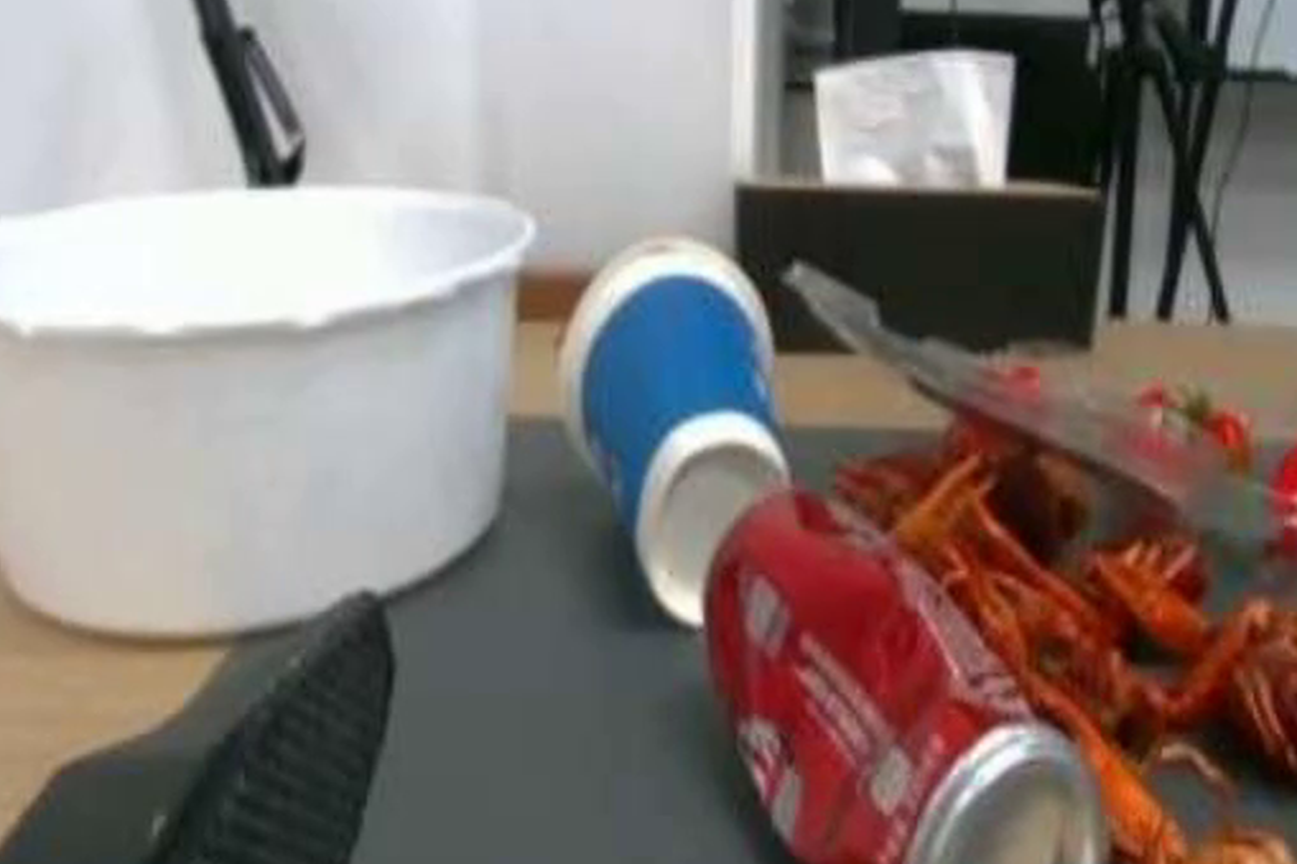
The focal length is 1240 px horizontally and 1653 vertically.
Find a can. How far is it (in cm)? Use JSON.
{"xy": [910, 778], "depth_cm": 27.7}
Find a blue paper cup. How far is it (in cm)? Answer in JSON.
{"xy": [663, 358], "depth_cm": 46.4}
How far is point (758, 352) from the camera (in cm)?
49.6
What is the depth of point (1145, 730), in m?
0.365
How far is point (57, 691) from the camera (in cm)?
40.5
